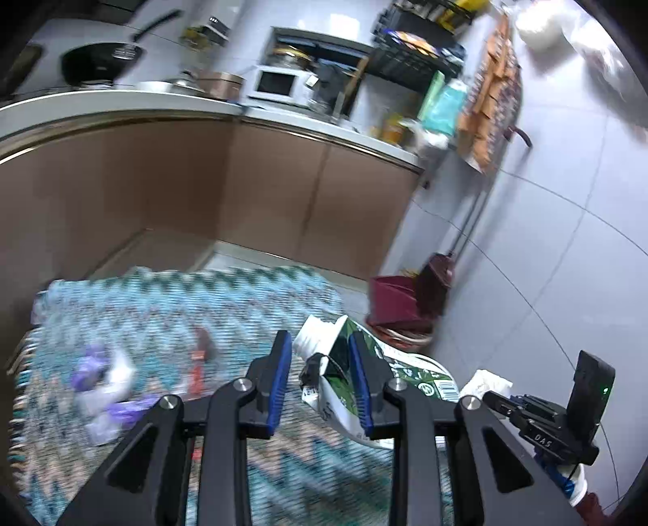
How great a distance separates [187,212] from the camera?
83.6cm

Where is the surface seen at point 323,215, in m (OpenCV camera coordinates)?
(0.012, -0.280, 1.189)

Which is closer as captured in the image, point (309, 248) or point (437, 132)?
point (437, 132)

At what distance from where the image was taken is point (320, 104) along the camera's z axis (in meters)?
1.268

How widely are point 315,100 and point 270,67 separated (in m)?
0.415

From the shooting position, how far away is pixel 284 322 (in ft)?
1.351

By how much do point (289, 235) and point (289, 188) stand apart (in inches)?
9.61

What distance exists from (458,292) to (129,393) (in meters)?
0.979

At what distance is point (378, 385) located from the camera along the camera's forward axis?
0.076 metres

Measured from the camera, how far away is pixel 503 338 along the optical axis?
1.810 feet

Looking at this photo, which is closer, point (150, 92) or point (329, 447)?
point (329, 447)

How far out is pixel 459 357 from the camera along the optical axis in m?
0.725

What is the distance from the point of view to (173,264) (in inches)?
32.65

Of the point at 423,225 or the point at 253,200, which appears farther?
the point at 253,200

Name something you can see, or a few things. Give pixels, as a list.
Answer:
- crumpled green-and-white printed foil bag [399, 374]

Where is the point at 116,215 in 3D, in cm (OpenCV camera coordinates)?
(-48.7, -13.7, 43.3)

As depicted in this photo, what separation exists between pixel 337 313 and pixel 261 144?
91.8cm

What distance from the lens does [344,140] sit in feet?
3.259
